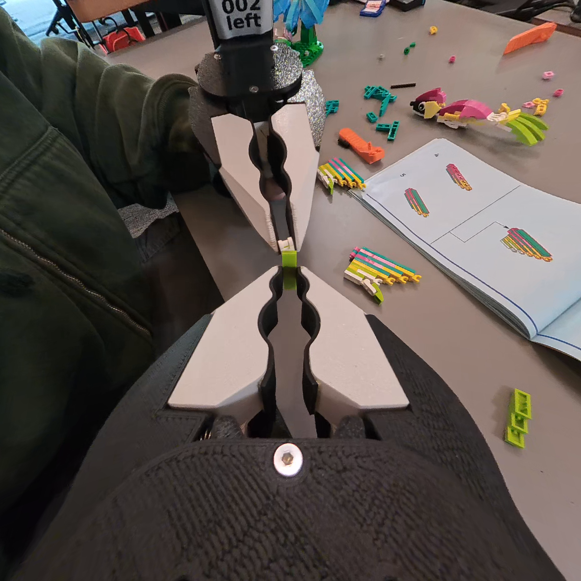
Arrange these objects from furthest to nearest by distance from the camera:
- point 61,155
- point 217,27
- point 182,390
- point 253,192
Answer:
point 61,155 → point 217,27 → point 253,192 → point 182,390

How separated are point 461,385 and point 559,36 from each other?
522 mm

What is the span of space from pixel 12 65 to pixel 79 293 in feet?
0.727

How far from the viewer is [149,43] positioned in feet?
1.731

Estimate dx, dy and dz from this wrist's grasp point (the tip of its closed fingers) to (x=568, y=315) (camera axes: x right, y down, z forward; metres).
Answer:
(0.196, 0.031, 0.018)

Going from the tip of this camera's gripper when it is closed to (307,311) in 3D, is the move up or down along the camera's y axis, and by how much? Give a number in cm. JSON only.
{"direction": "down", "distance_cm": 2.3}

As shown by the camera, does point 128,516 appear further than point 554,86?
No

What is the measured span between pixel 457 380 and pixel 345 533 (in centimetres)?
16.5

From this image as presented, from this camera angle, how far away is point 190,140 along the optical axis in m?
0.237

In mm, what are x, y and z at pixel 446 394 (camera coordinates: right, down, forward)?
(43, 28, 67)

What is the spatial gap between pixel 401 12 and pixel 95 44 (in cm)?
166.2

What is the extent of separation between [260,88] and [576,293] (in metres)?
0.265

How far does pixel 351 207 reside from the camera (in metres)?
0.249

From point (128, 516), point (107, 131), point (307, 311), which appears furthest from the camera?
point (107, 131)

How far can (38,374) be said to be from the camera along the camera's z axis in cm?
17.1

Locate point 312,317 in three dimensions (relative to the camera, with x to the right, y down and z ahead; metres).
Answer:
(0.009, 0.011, 0.101)

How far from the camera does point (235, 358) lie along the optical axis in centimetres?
7.8

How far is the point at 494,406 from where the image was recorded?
0.157 meters

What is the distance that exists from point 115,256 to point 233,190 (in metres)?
0.200

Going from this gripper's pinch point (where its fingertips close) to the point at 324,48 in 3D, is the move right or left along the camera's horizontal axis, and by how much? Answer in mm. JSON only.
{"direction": "right", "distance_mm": 59}

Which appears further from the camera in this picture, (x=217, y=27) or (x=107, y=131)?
(x=107, y=131)

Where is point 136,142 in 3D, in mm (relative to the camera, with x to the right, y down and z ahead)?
(-154, -148, 245)

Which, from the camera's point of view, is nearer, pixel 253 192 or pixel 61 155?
pixel 253 192

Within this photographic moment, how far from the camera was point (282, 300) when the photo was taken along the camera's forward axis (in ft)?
0.691

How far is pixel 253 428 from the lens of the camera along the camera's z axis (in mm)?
175

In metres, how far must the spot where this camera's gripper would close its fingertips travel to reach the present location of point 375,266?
0.089

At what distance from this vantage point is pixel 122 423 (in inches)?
2.38
